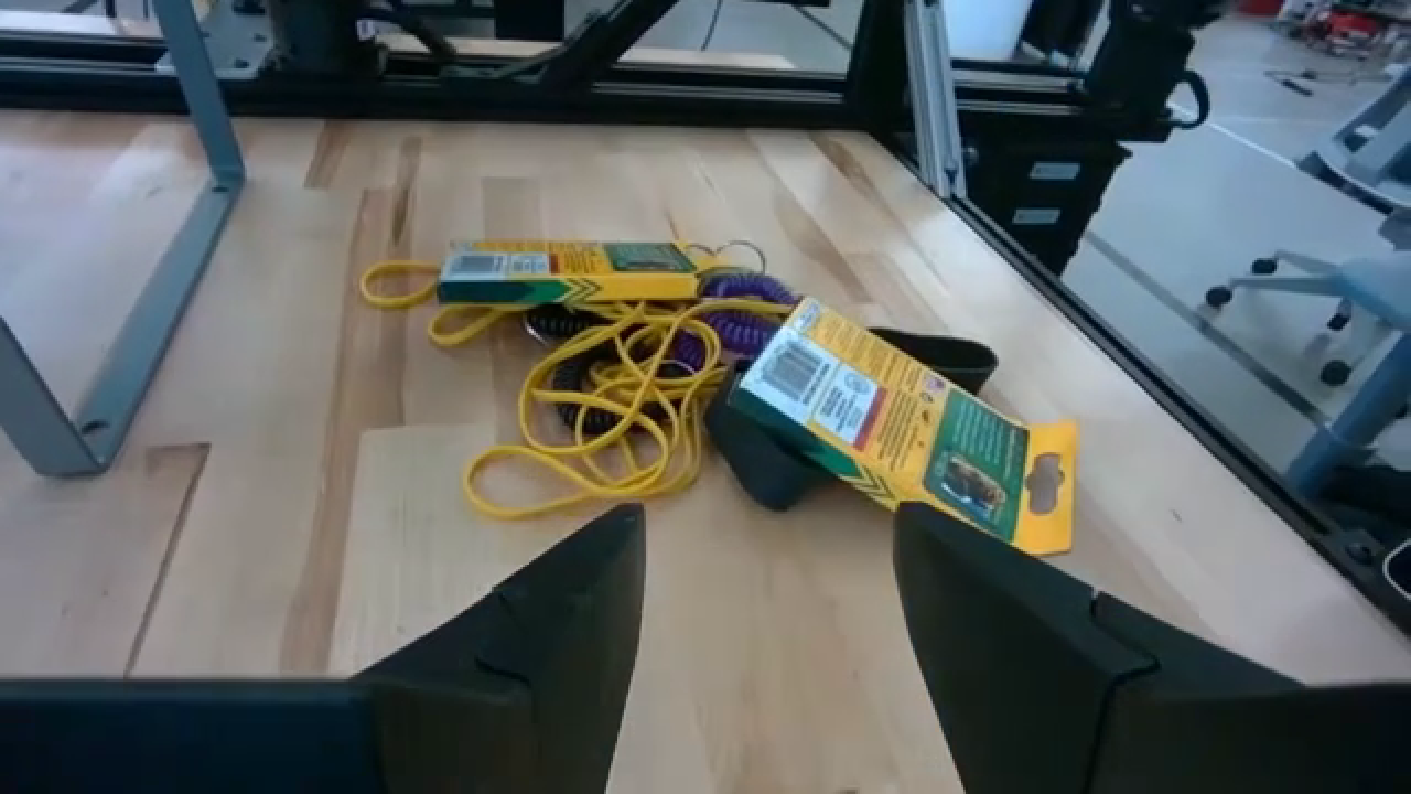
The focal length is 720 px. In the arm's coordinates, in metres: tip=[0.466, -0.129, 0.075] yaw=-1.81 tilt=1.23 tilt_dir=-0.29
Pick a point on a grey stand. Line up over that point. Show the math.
Grey stand: at (67, 444)
Where the gripper would land: (705, 778)
Gap right in the picture: about -0.182 m
Gap up in the picture: about 0.073 m
Picture right, in the arm's axes = (cos(yaw), sin(yaw)) = (cos(-1.81), sin(-1.81)) = (-0.237, -0.972)
Picture up, in the arm's axes = (-sin(yaw), cos(yaw)) = (0.972, -0.237)
Move = gap right * picture right + gap up * picture up = -0.182 * (-0.237, -0.972) + 0.073 * (0.972, -0.237) = (0.114, 0.160) m
Goal = tip + move = (0.466, -0.129) + (0.114, 0.160) = (0.580, 0.031) m
Length of the move = sqrt(0.114^2 + 0.160^2) = 0.196 m
Already lined up (within 0.02 m)? 0.196 >= 0.02, so no
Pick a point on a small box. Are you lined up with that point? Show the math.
Small box: at (849, 400)
Where the gripper would land: (705, 778)
Gap right in the picture: about 0.044 m
Gap up in the picture: about 0.110 m
Picture right, in the arm's axes = (cos(yaw), sin(yaw)) = (cos(-1.81), sin(-1.81)) = (-0.237, -0.972)
Picture up, in the arm's axes = (-sin(yaw), cos(yaw)) = (0.972, -0.237)
Move = gap right * picture right + gap up * picture up = 0.044 * (-0.237, -0.972) + 0.110 * (0.972, -0.237) = (0.096, -0.069) m
Goal = tip + move = (0.466, -0.129) + (0.096, -0.069) = (0.562, -0.198) m
Length of the move = sqrt(0.096^2 + (-0.069)^2) = 0.118 m
Lined up (within 0.02 m)? 0.118 >= 0.02, so no
